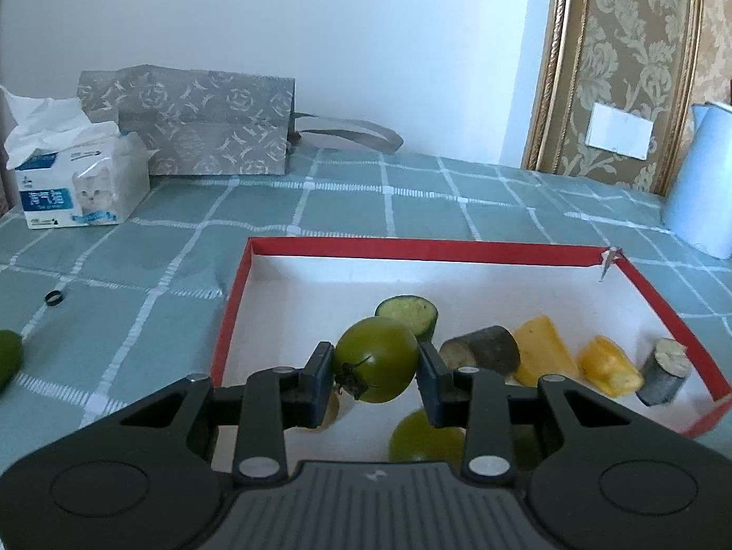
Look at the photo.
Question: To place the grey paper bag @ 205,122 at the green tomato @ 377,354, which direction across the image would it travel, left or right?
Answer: right

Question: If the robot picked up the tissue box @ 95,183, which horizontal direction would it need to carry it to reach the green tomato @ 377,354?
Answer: right

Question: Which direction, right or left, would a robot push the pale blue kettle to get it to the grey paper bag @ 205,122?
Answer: left

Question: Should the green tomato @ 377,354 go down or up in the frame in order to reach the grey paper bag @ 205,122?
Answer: up

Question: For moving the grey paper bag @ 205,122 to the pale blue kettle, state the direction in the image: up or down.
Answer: down

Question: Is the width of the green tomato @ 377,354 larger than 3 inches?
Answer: no

